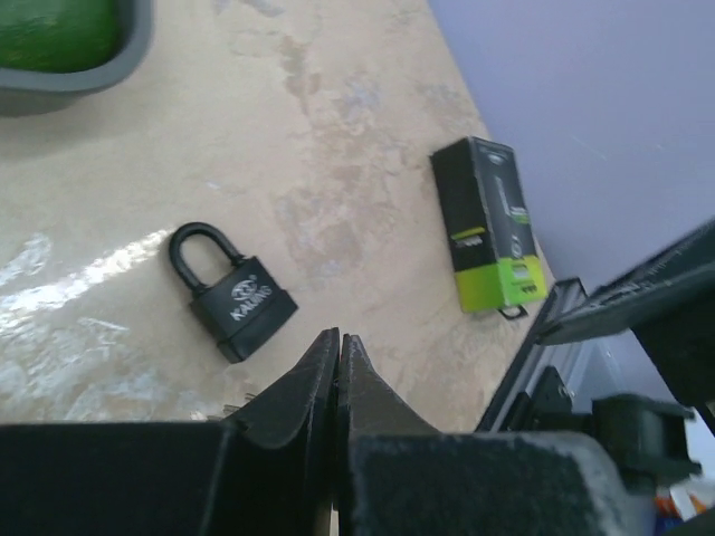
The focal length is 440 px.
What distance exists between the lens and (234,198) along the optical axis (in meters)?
0.312

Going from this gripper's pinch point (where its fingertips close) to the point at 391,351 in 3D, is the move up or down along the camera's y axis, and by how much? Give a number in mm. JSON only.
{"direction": "down", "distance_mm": 46}

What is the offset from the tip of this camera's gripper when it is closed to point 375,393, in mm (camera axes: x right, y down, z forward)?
(11, 1, -56)

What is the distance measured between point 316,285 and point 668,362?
0.235 metres

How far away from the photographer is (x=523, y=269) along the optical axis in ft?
1.561

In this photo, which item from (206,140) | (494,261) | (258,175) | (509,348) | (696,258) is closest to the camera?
(696,258)

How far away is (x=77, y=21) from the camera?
0.206 meters

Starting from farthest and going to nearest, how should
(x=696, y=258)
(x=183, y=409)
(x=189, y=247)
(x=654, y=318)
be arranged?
(x=189, y=247), (x=183, y=409), (x=654, y=318), (x=696, y=258)

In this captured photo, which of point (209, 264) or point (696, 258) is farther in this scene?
point (209, 264)

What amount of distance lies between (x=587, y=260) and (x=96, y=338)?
658 mm

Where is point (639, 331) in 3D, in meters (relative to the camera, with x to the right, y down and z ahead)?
(0.122, 0.027, 0.192)

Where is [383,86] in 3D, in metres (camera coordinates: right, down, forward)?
(0.020, -0.197, 0.462)

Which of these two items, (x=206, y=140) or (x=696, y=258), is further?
(x=206, y=140)

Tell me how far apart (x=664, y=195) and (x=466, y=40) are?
0.341 metres

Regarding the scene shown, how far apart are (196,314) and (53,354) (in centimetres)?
7.5

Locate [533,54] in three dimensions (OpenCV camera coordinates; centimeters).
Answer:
(22.4, -28.9, 57.4)

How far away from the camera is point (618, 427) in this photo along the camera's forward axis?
410mm

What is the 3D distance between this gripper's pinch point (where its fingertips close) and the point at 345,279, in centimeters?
22.1

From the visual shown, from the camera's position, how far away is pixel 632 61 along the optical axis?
520 millimetres

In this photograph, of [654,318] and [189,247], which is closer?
[654,318]

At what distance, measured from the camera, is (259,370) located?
298mm

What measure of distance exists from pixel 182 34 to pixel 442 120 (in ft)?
1.033

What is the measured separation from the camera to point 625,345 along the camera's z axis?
709mm

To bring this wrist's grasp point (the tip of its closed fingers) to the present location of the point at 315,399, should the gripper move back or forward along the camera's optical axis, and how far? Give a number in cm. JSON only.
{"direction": "back", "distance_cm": 6.0}

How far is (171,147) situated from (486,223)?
299mm

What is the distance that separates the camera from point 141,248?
261 millimetres

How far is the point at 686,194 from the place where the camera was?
1.823 ft
